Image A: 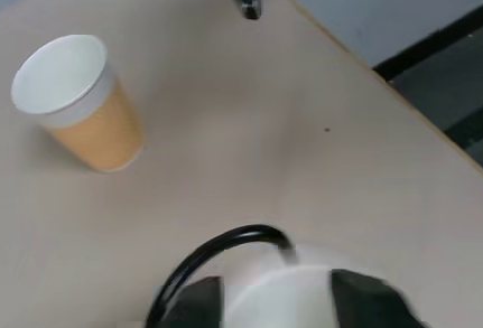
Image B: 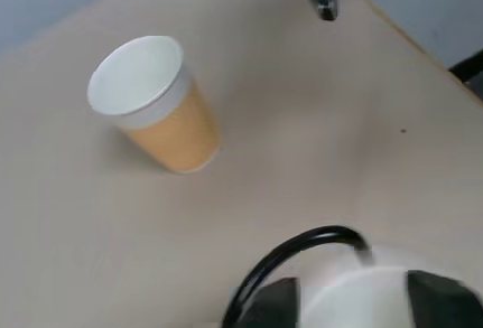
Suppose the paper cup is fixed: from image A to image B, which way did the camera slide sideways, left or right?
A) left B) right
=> A) left
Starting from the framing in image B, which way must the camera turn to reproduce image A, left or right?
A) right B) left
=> A) right
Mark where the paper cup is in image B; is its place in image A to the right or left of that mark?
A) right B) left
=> B) left
